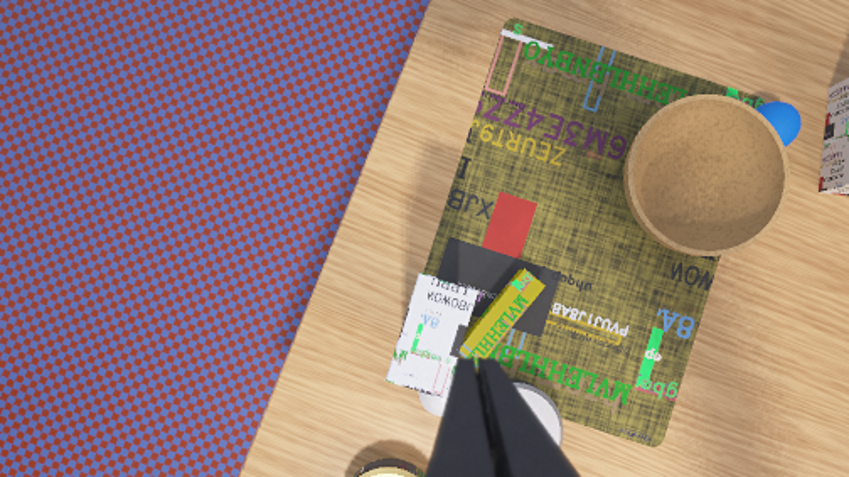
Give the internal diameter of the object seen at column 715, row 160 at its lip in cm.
13 cm
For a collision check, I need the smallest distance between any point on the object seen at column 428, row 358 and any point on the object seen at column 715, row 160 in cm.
16 cm
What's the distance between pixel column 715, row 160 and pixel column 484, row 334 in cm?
27 cm
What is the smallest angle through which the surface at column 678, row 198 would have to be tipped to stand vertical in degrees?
90 deg
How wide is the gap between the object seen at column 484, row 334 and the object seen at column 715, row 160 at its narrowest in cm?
9 cm
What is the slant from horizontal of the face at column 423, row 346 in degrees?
0 deg
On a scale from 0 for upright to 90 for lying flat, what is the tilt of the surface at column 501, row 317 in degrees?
89 deg
